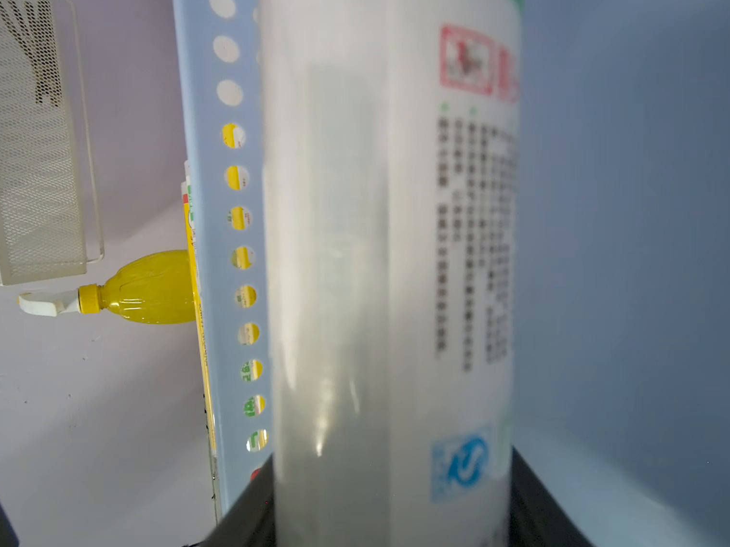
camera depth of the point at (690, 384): 7.6 cm.
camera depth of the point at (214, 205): 13.8 cm.
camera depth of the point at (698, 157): 6.9 cm.
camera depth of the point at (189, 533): 64.4 cm.
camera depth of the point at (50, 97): 37.3 cm.
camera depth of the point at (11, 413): 47.6 cm.
